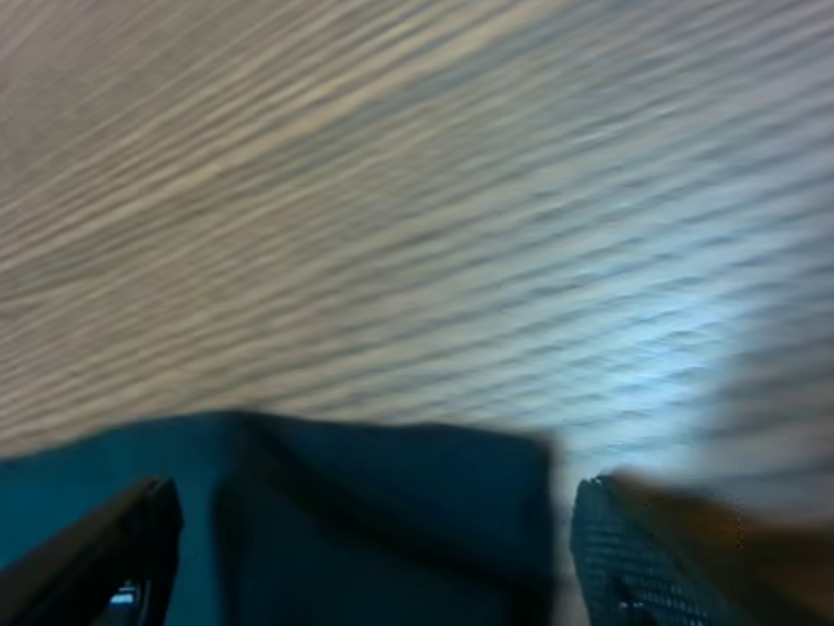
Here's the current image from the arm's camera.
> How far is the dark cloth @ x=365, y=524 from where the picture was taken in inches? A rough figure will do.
5 inches
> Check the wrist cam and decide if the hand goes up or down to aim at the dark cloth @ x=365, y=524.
down
